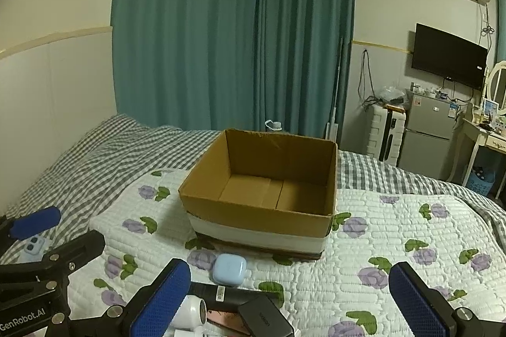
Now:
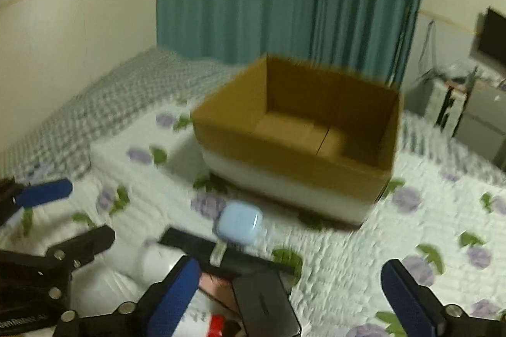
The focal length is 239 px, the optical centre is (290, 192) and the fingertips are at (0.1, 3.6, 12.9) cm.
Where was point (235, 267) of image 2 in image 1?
[235, 301]
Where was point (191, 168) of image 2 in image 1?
[179, 232]
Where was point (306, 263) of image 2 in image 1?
[286, 289]
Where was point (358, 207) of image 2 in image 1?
[316, 241]
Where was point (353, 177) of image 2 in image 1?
[308, 219]
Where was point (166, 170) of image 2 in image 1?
[159, 236]
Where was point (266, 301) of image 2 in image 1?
[265, 316]
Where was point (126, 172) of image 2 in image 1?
[129, 242]
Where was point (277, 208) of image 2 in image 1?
[255, 253]
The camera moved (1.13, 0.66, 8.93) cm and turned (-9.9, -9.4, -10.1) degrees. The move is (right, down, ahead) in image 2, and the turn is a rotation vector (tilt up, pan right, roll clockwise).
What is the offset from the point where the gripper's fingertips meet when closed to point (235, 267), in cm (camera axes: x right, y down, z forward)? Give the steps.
In image 1: (235, 301)
Lens distortion: too large to triangulate
Estimated depth ≈ 22.0 cm
Right of the camera ≈ -5.4 cm
Down from the camera ≈ 7.3 cm
Offset = (right, down, depth) − fingertips = (-5.4, 7.3, 22.0) − (0.1, 3.6, 12.9) = (-5.5, 3.7, 9.1) cm
Between the fingers? no
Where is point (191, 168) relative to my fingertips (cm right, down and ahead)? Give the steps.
In image 1: (179, 232)
Lens distortion: too large to triangulate
Estimated depth ≈ 32.3 cm
Right of the camera ≈ -14.4 cm
Down from the camera ≈ -3.5 cm
Offset = (right, down, depth) − fingertips = (-14.4, -3.5, 32.3) − (0.1, 3.6, 12.9) = (-14.5, -7.1, 19.4) cm
Between the fingers? no
